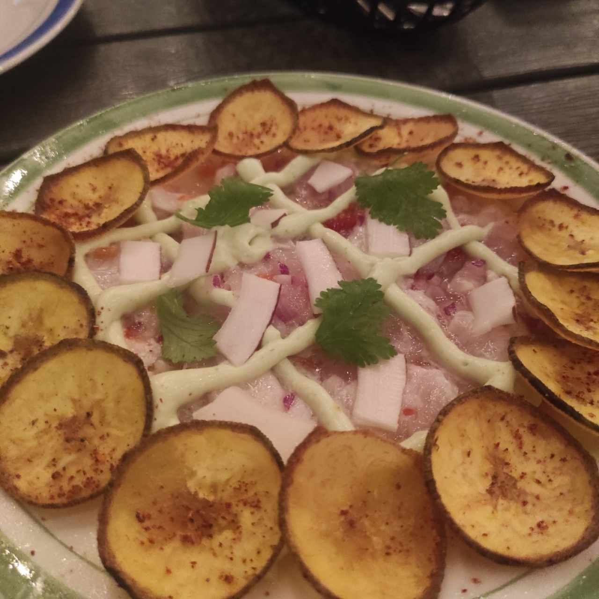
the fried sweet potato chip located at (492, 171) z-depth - 13.7 inches
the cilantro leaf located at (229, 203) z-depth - 12.8 inches
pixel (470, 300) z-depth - 12.4 inches
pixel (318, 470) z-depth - 10.3 inches
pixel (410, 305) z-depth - 12.1 inches
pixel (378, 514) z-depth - 10.3 inches
